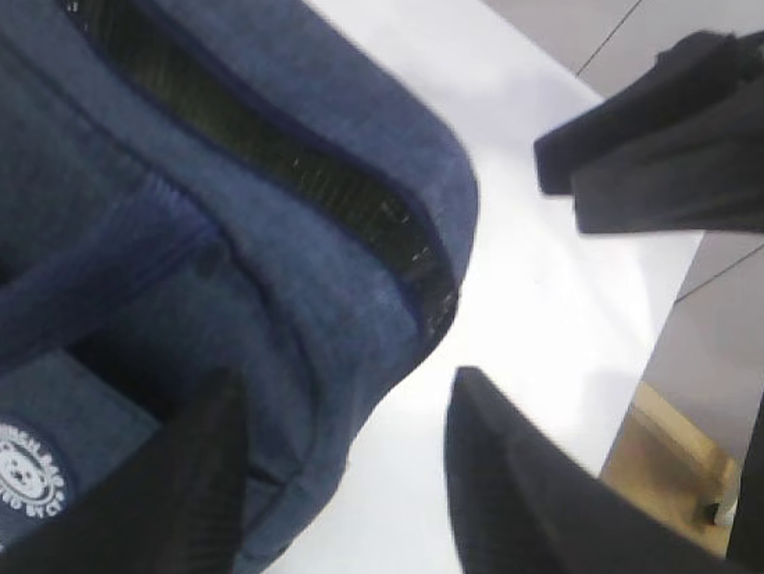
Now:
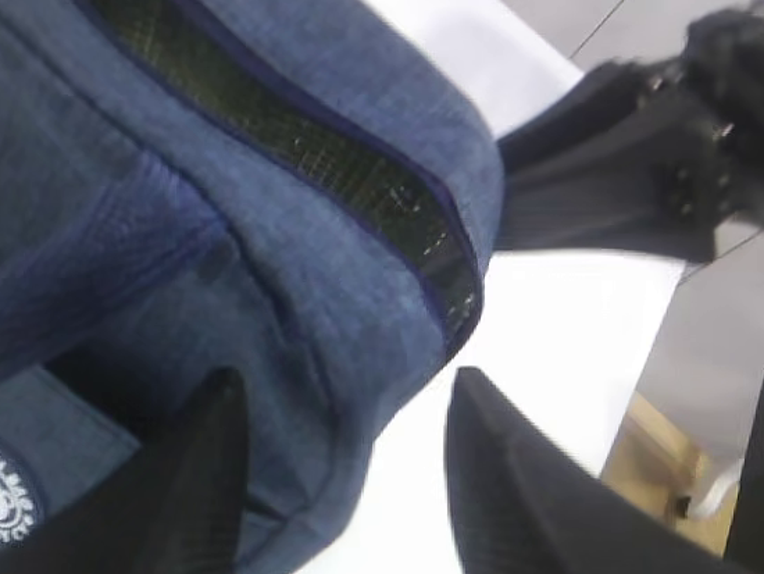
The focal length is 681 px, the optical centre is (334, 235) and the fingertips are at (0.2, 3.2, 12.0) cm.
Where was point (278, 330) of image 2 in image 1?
[264, 314]
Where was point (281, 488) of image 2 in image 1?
[277, 455]
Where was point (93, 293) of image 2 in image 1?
[109, 286]
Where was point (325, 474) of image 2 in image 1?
[310, 439]
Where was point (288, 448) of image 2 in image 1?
[279, 416]
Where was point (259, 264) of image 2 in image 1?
[246, 260]
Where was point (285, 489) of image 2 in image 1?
[280, 456]
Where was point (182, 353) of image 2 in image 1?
[191, 342]
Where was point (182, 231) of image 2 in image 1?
[181, 235]
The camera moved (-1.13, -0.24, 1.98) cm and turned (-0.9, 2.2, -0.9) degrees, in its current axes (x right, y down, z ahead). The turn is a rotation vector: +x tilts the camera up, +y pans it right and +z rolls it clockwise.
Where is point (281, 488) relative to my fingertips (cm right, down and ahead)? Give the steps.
Match in image 1: (277, 455)
Lens distortion: small
Without the rotation = (277, 455) rotated by (0.9, -2.2, 0.9) degrees = (248, 443)
Disparity in y = 443 - 488 = -45 px
Pixels from centre = 443 - 235 = 208 px
Depth = (focal length * move down - pixels from centre * move ahead) / disparity = (681 * (-0.24) - 208 * 1.98) / (-45) = (-163.44 - 411.84) / (-45) = -575.28 / (-45) = 12.8 cm
Right of the camera = (x - centre x) * depth / focal length = (281 - 334) * 12.8 / 681 = -1.0 cm
Down from the camera = (y - centre y) * depth / focal length = (488 - 235) * 12.8 / 681 = 4.8 cm
From the fingertips = (right, down, depth) - fingertips = (-1.0, 4.8, 12.8) - (0.2, 3.2, 12.0) = (-1.2, 1.6, 0.8) cm
If I closed now, would that point be between the fingertips? maybe
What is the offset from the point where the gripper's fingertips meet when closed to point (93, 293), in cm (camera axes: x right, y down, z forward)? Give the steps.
Match in image 1: (109, 286)
Lens distortion: small
Without the rotation = (109, 286) rotated by (0.9, -2.2, 0.9) degrees = (79, 272)
Disparity in y = 272 - 293 = -21 px
Pixels from centre = 272 - 235 = 37 px
Depth = (focal length * move down - pixels from centre * move ahead) / disparity = (681 * (-0.24) - 37 * 1.98) / (-21) = (-163.44 - 73.26) / (-21) = -236.7 / (-21) = 11.3 cm
Right of the camera = (x - centre x) * depth / focal length = (93 - 334) * 11.3 / 681 = -4.0 cm
Down from the camera = (y - centre y) * depth / focal length = (293 - 235) * 11.3 / 681 = 1.0 cm
From the fingertips = (right, down, depth) - fingertips = (-4.0, 1.0, 11.3) - (0.2, 3.2, 12.0) = (-4.2, -2.2, -0.7) cm
If I closed now, would that point be between the fingertips? no
